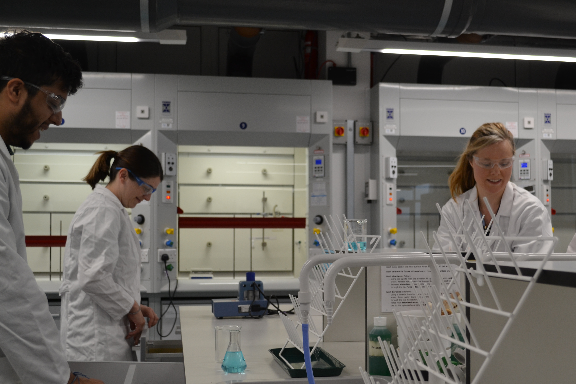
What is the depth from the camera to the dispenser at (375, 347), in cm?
188.1
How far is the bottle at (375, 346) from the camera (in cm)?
188.1
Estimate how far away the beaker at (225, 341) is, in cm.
213.1
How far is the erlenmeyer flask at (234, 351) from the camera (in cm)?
193.3
